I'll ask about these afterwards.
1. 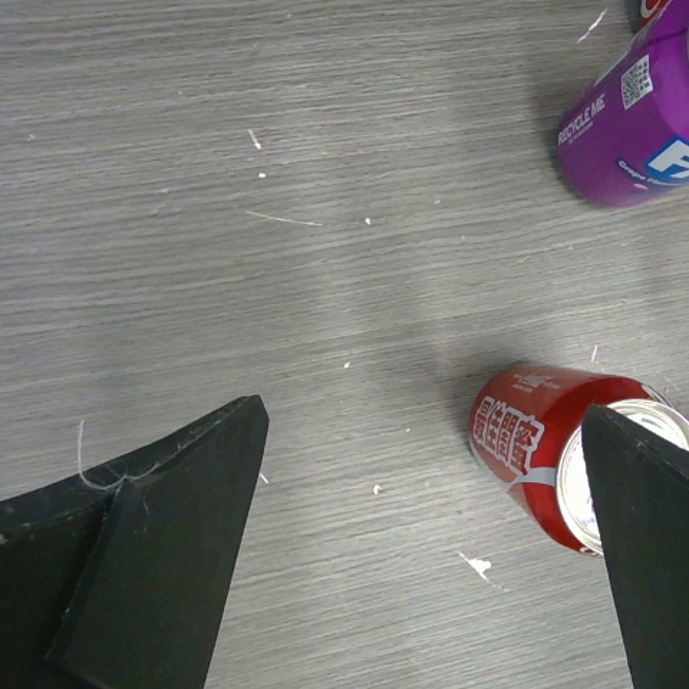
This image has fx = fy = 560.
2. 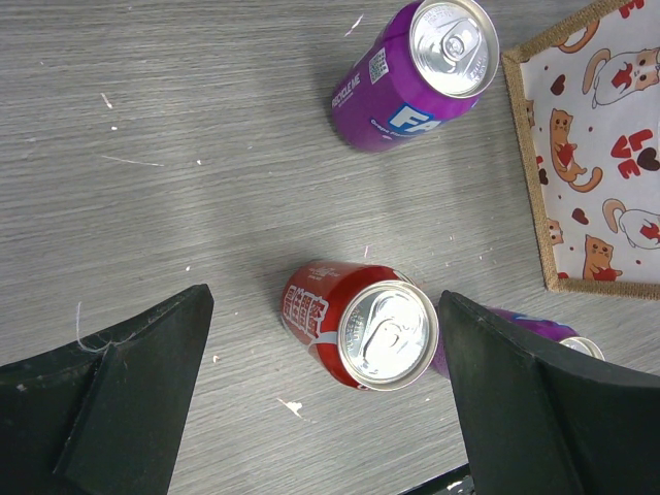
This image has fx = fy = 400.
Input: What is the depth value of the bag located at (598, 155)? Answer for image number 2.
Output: about 0.286 m
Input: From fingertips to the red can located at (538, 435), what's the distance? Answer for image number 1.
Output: about 0.058 m
